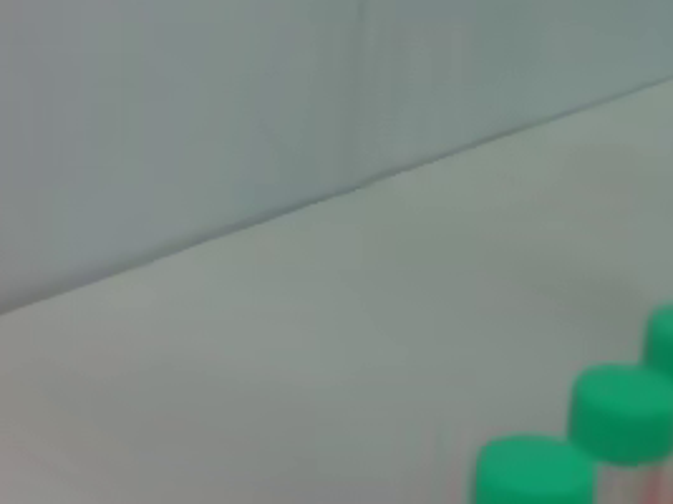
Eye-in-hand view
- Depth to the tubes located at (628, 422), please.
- Approximately 11.1 inches.
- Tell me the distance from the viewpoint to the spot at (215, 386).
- Approximately 21.0 inches.
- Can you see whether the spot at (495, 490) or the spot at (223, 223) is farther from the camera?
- The spot at (223, 223).
